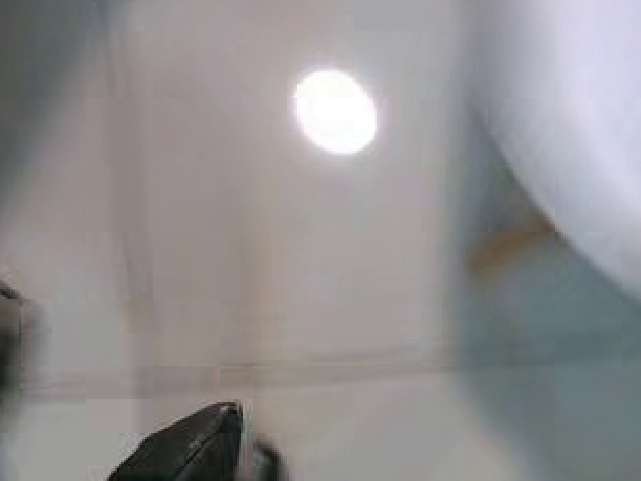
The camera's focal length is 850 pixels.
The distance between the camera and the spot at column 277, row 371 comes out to 27.7 inches.
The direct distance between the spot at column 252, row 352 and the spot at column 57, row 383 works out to 6.5 inches.
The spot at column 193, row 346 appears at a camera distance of 28.3 inches.
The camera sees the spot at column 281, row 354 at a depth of 27.9 inches.
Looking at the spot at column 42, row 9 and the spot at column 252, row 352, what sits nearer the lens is the spot at column 252, row 352.
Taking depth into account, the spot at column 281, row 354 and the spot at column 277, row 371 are 0.6 inches apart.
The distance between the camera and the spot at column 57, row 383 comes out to 28.8 inches.
